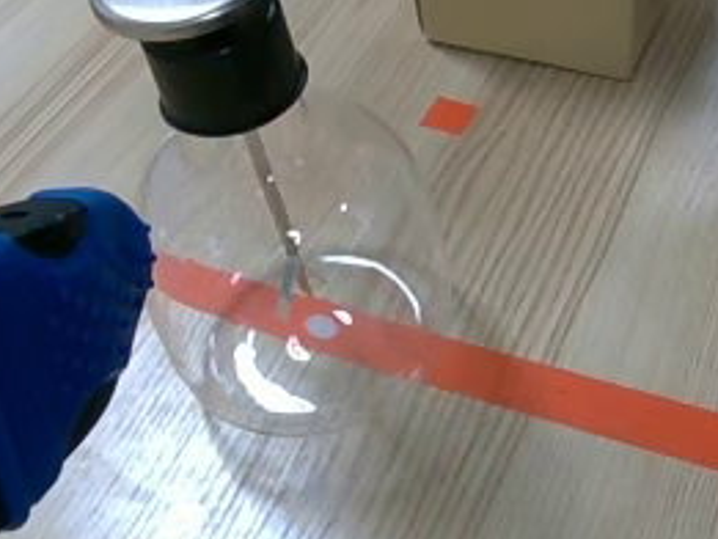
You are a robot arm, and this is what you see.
Between the surface at (287, 251) and the surface at (301, 182), what's the distance? Roughly is fine. Reply in plain English. Around 2 cm, point to point.
What is the distance between the camera and the surface at (235, 105)? Roughly is fine. Reply in plain English. The depth is 28 cm.
Where along the depth axis is the surface at (287, 389), counting from the camera? Roughly is fine. Reply in plain English. Roughly 33 cm.
Estimate depth: the surface at (287, 251). Roughly is fine. Reply in plain English. The surface at (287, 251) sits about 30 cm away.
Camera distance of the surface at (303, 199)? Roughly is fine. Reply in plain English. 30 cm.
How far is the surface at (573, 433) from where the picture was taken? Roughly is fine. Reply in plain English. I'd estimate 34 cm.
how far the surface at (573, 433) from the surface at (609, 430)
Roughly is fine. Reply in plain English. Close to 1 cm.
What is the distance between the surface at (287, 389) and the surface at (235, 105), measured point to point? Roughly is fine. Reply in plain English. I get 9 cm.
